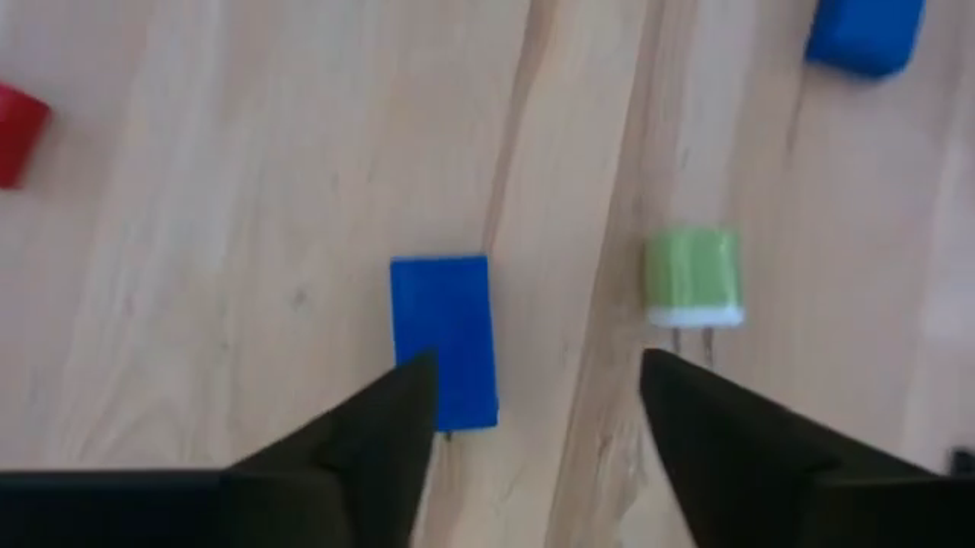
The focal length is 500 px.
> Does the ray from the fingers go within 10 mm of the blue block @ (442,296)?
no
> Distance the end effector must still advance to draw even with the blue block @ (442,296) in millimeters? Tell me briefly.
About 61 mm, forward only.
